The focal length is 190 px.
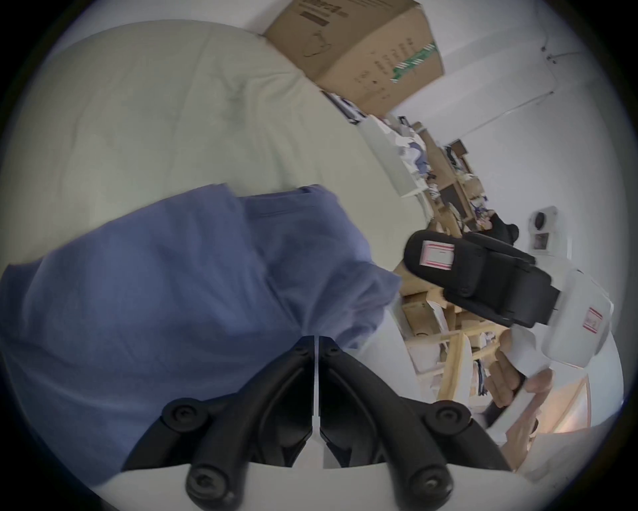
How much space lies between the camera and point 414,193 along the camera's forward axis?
0.56 m

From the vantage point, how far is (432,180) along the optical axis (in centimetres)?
101.9

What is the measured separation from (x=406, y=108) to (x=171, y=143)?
2750 mm

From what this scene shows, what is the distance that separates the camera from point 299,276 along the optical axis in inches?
5.99

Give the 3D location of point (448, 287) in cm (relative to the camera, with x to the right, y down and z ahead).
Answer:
(8.8, 2.1, 10.8)

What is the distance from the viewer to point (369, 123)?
18.83 inches

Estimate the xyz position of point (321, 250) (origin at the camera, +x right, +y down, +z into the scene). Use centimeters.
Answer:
(0.2, -0.5, 16.0)

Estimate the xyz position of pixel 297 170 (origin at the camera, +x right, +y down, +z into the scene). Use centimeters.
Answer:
(-2.8, -11.2, 22.8)

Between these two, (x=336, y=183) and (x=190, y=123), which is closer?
(x=190, y=123)

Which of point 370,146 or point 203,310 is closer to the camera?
point 203,310

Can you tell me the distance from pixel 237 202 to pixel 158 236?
6.9 cm

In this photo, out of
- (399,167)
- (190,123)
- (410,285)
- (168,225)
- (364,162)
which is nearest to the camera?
(168,225)

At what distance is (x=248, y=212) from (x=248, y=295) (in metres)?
0.07

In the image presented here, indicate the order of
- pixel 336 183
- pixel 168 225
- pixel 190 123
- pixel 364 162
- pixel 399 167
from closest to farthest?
pixel 168 225 < pixel 190 123 < pixel 336 183 < pixel 364 162 < pixel 399 167

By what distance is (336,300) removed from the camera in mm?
150

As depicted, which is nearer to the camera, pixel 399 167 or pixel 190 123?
pixel 190 123

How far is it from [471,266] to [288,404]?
129mm

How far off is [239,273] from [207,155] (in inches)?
4.91

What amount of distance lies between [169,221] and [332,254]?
0.430 ft

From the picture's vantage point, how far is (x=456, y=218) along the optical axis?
1321 millimetres

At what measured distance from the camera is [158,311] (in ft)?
0.29

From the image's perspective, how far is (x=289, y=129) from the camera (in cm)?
25.0

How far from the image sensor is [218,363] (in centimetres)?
10.3
